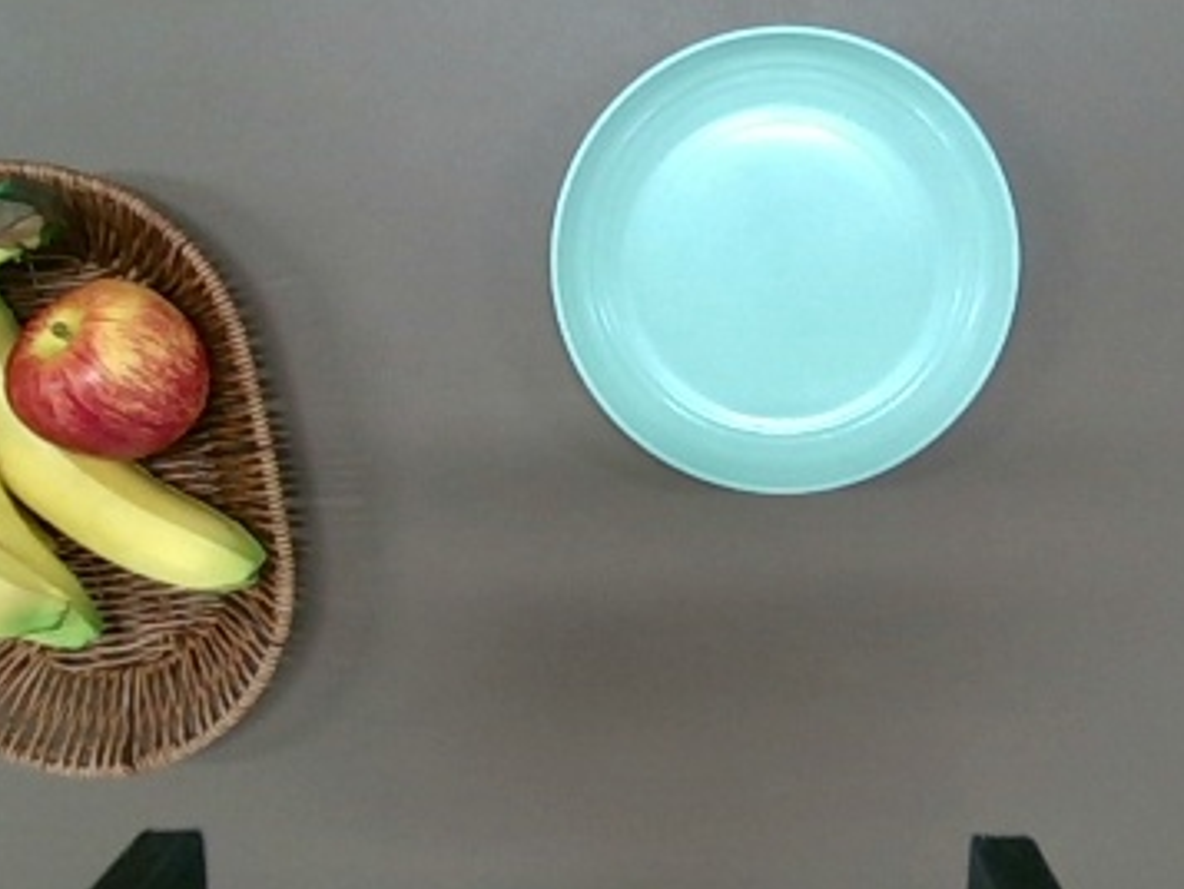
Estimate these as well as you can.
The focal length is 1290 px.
To pick up the mint-green plate, how wide is it across (centimetres)? Number only.
19.7
Along the viewing direction, how far away is the mint-green plate (centimetres)? Number only.
55.8
